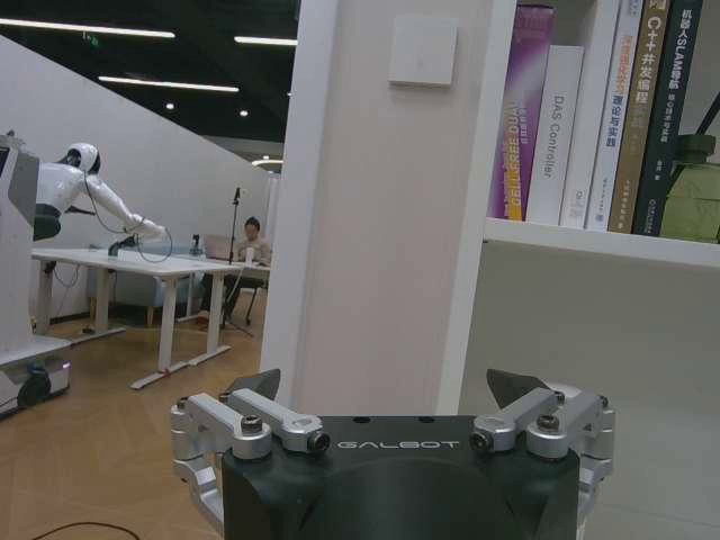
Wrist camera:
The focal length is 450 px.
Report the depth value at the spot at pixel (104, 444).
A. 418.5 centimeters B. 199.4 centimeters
B. 199.4 centimeters
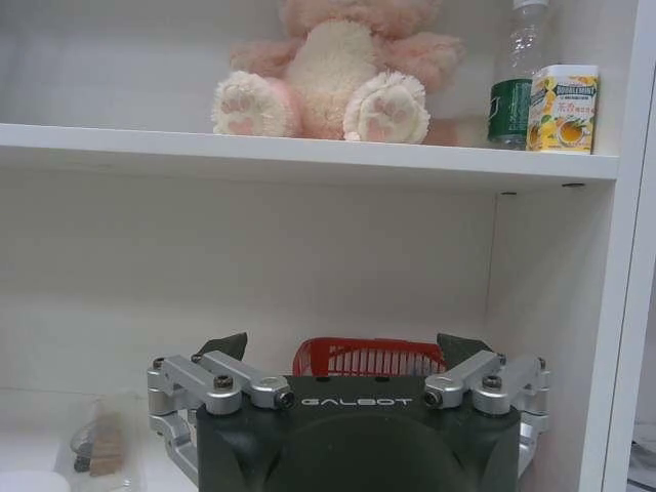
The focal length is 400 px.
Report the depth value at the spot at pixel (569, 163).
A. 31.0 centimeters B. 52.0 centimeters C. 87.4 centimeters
A. 31.0 centimeters
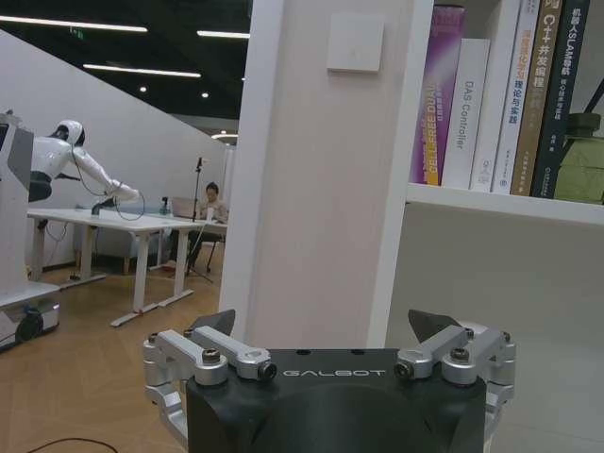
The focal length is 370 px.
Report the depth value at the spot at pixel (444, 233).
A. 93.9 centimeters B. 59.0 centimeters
B. 59.0 centimeters
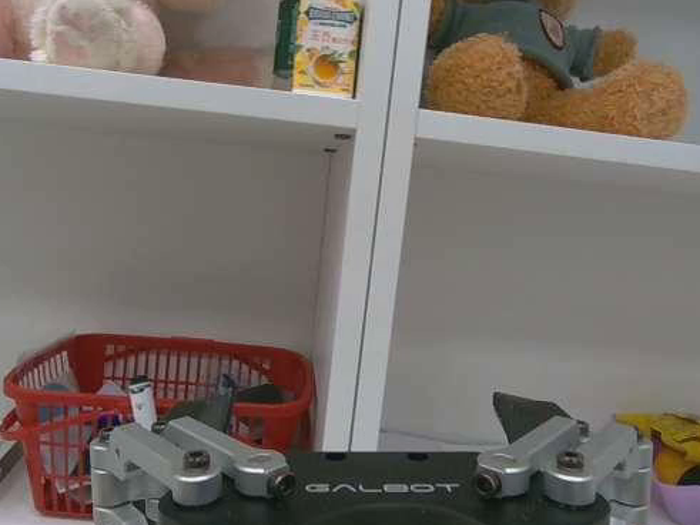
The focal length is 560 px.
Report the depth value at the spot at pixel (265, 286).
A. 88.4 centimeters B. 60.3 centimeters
B. 60.3 centimeters
